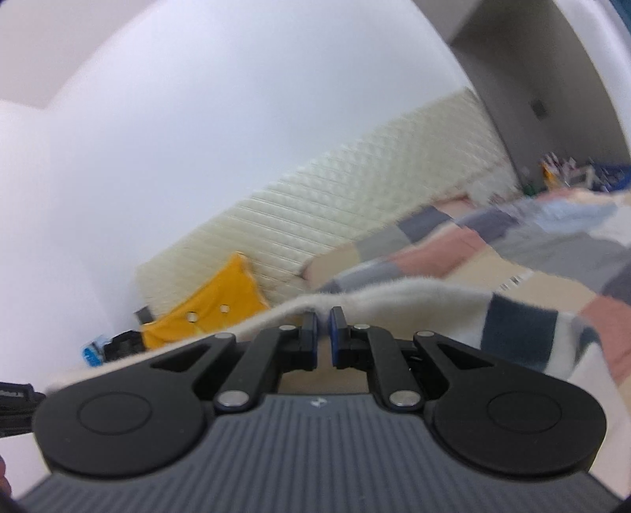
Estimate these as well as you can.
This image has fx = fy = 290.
What distance separates pixel 85,125 from the camera? 121.8 centimetres
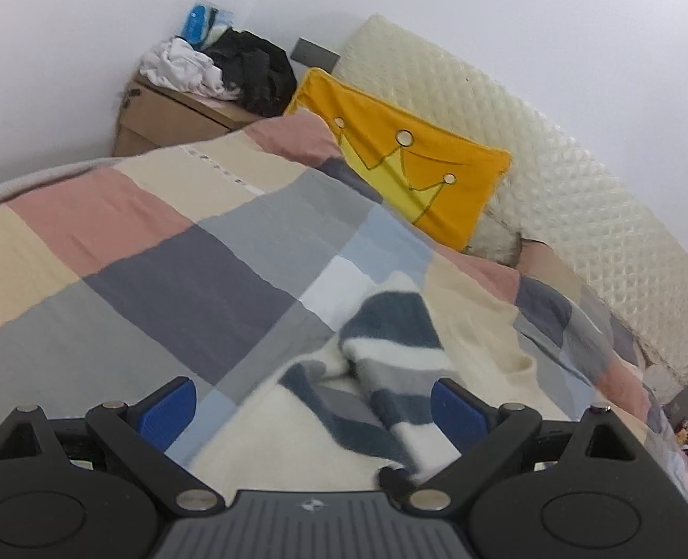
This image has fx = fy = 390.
What distance separates pixel 545,306 from the camera? 89.4 centimetres
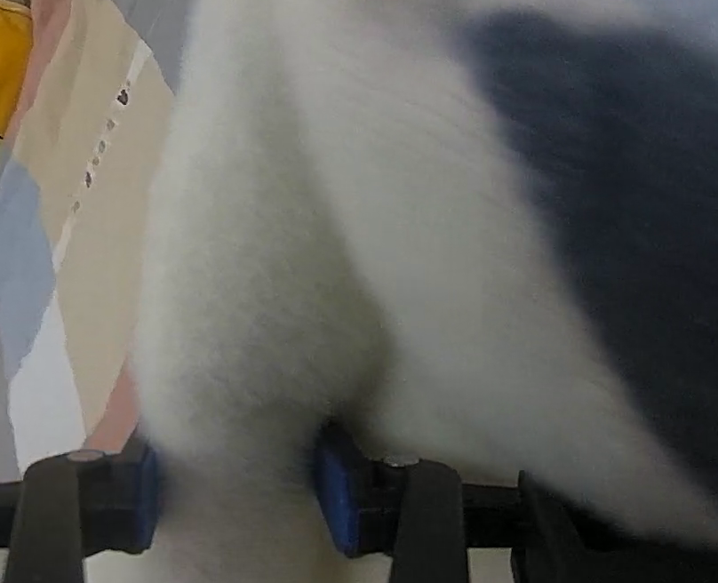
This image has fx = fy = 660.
What distance separates pixel 92,307 from the camera? 49.8 centimetres
